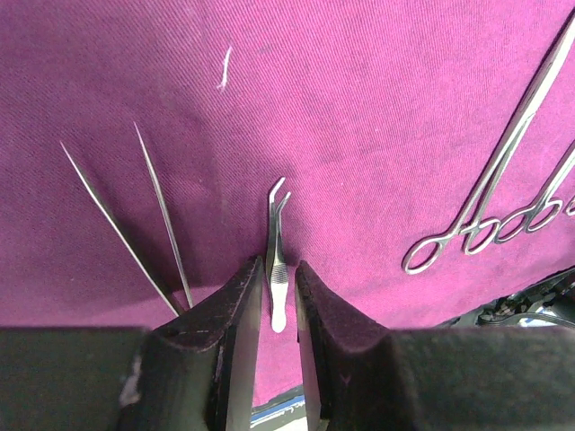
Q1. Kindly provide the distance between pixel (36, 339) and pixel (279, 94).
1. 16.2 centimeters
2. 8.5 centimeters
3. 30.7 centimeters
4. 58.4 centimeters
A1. 2. 8.5 centimeters

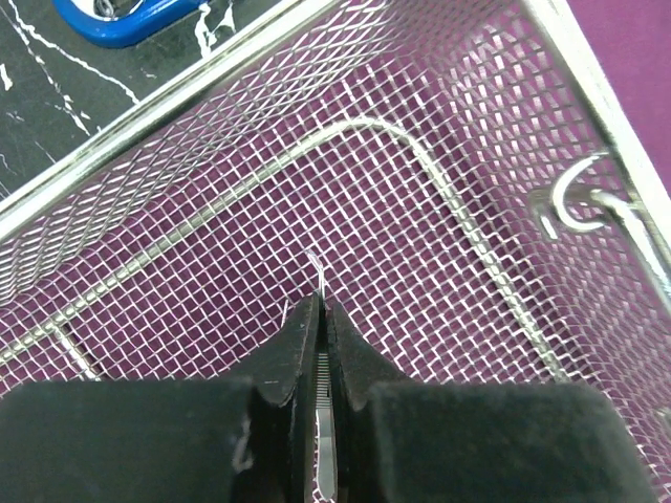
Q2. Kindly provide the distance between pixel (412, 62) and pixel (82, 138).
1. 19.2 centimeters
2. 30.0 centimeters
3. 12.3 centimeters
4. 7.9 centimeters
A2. 3. 12.3 centimeters

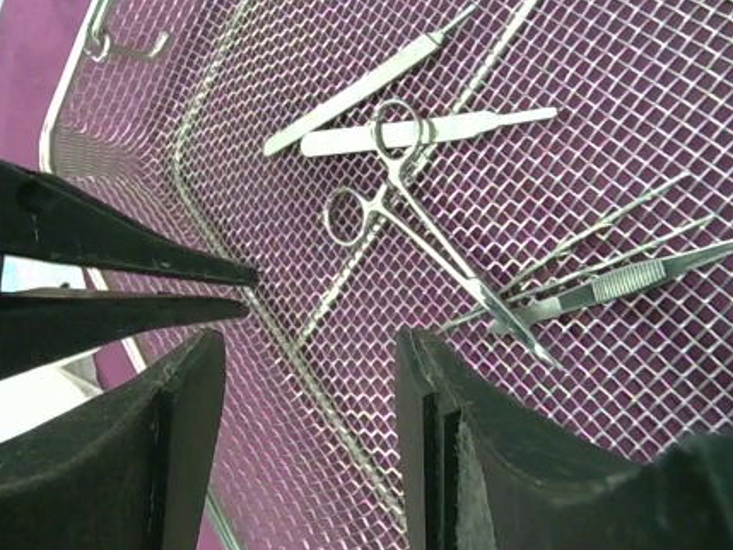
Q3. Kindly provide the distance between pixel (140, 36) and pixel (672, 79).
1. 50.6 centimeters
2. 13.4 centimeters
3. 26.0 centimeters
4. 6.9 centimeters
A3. 3. 26.0 centimeters

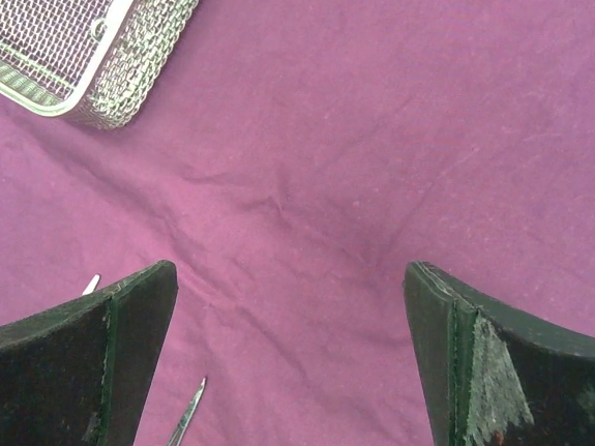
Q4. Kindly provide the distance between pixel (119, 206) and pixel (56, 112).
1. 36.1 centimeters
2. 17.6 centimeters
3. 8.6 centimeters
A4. 3. 8.6 centimeters

